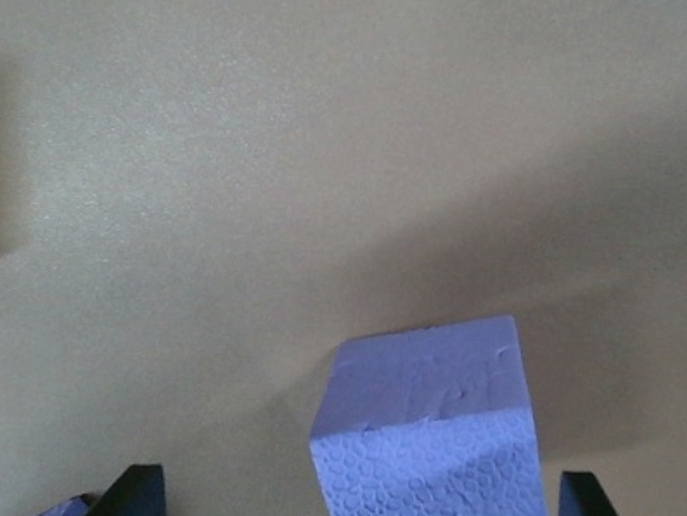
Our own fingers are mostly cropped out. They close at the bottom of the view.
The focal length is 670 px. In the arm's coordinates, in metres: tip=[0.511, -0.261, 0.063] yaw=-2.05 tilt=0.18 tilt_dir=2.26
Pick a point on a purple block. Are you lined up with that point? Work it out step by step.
Purple block: at (435, 463)
Spot straight below the gripper: (368, 478)
Error right in the image ~ 0.018 m
Error up in the image ~ 0.005 m
Image right, in the arm's axes = (cos(yaw), sin(yaw)) = (cos(-2.05), sin(-2.05)) = (-0.461, -0.887)
Image up, in the arm's axes = (-sin(yaw), cos(yaw)) = (0.887, -0.461)
Move = error right * image right + error up * image up = 0.018 * (-0.461, -0.887) + 0.005 * (0.887, -0.461) = (-0.004, -0.018) m
New position = tip + move = (0.511, -0.261) + (-0.004, -0.018) = (0.507, -0.279) m
Length of the move = sqrt((-0.004)**2 + (-0.018)**2) = 0.018 m
Lined up (within 0.02 m)? 0.018 < 0.02, so yes
